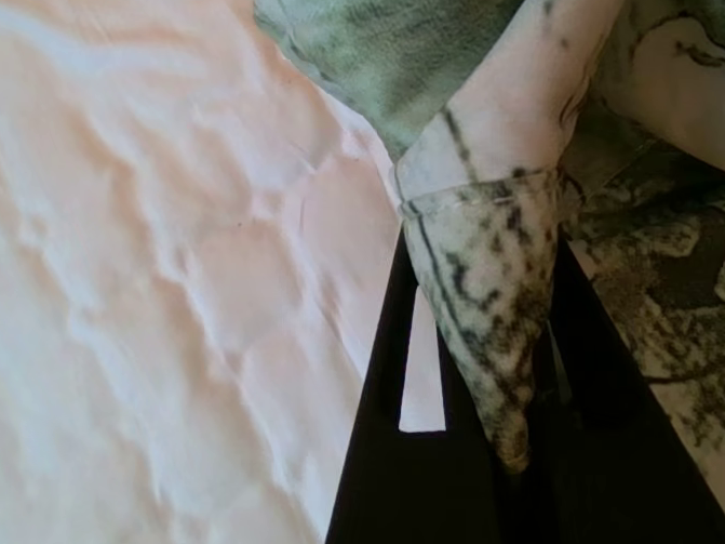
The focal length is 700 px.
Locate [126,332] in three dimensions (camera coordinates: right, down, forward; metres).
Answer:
(-0.133, 0.033, 0.404)

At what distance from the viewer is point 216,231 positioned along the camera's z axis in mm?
403

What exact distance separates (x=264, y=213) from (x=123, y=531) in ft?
0.618

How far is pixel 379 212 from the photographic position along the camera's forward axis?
0.381m

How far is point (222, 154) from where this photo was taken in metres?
0.409

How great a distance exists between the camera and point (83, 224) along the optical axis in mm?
420

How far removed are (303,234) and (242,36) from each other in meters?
0.128

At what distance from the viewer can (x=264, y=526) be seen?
37.1cm

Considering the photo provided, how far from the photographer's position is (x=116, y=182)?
16.53 inches

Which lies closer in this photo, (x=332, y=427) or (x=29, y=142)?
(x=332, y=427)

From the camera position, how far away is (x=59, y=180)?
428 mm

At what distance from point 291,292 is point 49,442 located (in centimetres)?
16.2

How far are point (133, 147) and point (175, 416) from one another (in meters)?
0.160

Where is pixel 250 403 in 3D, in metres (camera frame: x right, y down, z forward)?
(-0.061, 0.071, 0.383)

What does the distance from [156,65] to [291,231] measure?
5.40 inches

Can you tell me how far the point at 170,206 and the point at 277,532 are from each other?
19.2 cm

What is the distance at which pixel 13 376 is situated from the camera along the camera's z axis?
0.415 m

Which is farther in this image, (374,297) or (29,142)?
(29,142)

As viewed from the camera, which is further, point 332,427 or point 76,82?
point 76,82

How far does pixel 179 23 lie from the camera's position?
0.425 metres

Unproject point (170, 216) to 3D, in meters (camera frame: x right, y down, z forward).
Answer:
(-0.111, -0.033, 0.410)
